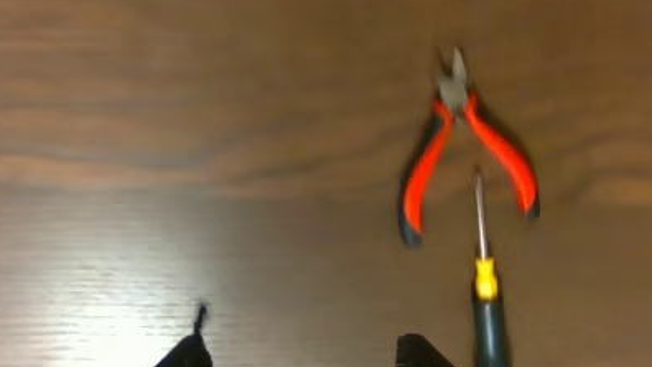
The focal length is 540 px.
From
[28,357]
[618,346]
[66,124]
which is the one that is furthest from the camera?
[618,346]

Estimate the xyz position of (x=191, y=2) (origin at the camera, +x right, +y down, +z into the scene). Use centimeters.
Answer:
(-7.2, -9.7, 28.3)

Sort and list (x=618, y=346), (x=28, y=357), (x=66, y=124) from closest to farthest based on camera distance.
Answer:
(x=66, y=124)
(x=28, y=357)
(x=618, y=346)

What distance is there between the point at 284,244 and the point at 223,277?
41 millimetres

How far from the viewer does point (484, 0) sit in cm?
29.8

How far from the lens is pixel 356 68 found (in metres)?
0.298

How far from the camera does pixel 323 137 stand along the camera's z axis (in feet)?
0.995

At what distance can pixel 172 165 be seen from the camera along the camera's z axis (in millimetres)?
299

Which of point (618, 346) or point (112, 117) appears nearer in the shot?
point (112, 117)

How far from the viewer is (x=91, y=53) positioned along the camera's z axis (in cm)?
28.3

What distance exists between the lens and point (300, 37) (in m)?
0.292

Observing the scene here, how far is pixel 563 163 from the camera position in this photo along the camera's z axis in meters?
0.319

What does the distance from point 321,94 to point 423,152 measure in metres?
0.066

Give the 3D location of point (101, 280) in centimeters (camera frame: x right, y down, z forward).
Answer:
(-13.2, 5.7, 30.7)

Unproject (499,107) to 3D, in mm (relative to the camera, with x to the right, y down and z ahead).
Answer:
(99, -43, 310)

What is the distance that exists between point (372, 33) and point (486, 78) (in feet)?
0.228

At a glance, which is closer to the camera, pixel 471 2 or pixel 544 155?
pixel 471 2

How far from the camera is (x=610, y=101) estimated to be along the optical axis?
0.315 m

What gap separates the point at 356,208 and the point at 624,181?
0.161 m

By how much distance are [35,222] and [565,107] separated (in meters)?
0.312

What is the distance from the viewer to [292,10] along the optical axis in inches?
11.38

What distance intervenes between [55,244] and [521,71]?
0.284 meters

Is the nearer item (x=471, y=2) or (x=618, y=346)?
(x=471, y=2)
